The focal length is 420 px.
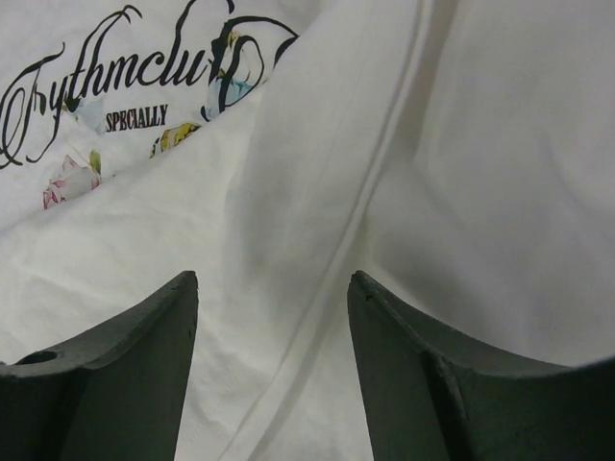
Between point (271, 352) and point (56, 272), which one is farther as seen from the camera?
point (56, 272)

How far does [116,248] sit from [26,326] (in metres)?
0.094

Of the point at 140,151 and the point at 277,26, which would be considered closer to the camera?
the point at 277,26

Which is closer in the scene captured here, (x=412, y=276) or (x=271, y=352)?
(x=412, y=276)

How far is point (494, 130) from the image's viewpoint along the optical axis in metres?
0.158

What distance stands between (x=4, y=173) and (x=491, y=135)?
28.2 cm

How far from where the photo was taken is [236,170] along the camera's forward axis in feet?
0.629

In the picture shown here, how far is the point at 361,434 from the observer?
17.7 centimetres

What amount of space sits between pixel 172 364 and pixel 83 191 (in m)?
0.164

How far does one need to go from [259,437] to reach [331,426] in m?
0.036

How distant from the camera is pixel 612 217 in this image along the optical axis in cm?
14.7

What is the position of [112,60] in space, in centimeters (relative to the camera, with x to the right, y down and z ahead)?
(-10.7, -9.4, 22.1)

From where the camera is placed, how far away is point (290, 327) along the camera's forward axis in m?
0.187

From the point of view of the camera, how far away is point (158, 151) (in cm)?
21.1

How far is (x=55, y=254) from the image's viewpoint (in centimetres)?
23.9

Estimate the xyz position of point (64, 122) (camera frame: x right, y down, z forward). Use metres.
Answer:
(-0.144, -0.064, 0.235)

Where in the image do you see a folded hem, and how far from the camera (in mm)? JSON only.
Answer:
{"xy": [348, 236], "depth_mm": 178}

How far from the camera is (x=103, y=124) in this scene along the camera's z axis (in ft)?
0.736
